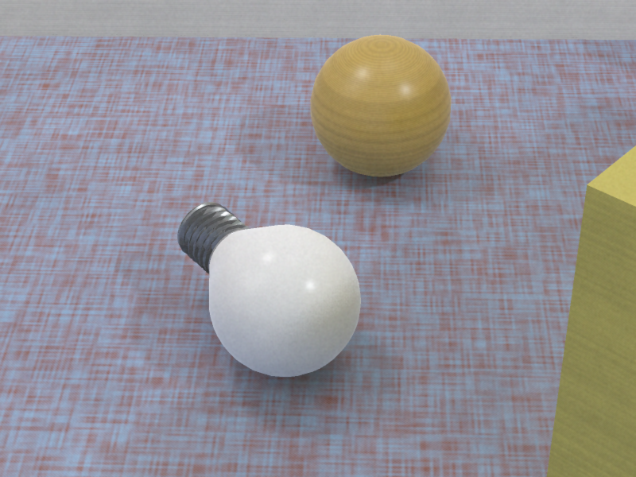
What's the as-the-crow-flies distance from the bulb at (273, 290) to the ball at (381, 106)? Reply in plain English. roughly 13.5 centimeters
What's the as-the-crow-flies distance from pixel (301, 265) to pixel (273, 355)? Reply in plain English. roughly 3.6 centimeters
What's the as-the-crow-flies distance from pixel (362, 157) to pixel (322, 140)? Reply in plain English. roughly 2.4 centimeters
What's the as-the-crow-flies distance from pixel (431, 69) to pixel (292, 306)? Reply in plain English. roughly 16.5 centimeters
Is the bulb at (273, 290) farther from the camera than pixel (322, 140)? nope
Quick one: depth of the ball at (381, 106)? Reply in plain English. Maybe 57.2 centimeters.
